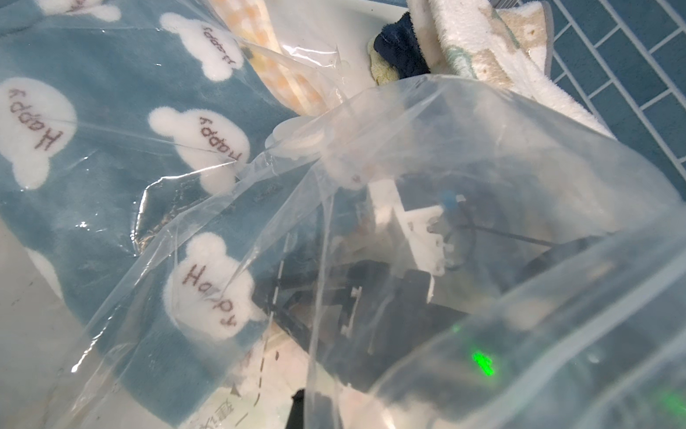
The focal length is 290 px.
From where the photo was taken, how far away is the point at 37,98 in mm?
168

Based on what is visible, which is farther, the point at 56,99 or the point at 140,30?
the point at 140,30

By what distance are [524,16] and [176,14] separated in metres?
0.41

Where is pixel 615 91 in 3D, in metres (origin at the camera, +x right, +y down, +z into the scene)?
(0.447, -0.191, 0.543)

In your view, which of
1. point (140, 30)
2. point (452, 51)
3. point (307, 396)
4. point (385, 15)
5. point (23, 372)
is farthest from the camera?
point (385, 15)

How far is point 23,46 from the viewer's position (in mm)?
170

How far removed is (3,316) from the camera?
0.17 metres

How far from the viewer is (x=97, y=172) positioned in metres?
0.18

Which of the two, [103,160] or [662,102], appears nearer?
[103,160]

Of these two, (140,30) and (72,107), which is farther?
(140,30)

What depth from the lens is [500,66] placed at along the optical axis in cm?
30.6

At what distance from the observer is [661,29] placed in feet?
1.60

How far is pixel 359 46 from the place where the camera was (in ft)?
1.41

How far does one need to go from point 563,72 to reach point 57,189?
761 mm

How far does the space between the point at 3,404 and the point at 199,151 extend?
0.612ft

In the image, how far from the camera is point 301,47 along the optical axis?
37.1 centimetres

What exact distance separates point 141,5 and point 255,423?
0.31m

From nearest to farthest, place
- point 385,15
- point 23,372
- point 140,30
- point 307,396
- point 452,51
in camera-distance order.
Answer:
1. point 307,396
2. point 23,372
3. point 140,30
4. point 452,51
5. point 385,15

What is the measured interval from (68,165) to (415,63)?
351 millimetres

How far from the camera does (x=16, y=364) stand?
6.38 inches

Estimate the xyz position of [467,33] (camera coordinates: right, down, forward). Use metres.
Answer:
(0.119, -0.163, 0.304)

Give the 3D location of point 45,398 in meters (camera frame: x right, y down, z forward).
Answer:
(-0.186, 0.108, 0.162)

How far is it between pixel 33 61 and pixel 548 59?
20.67 inches
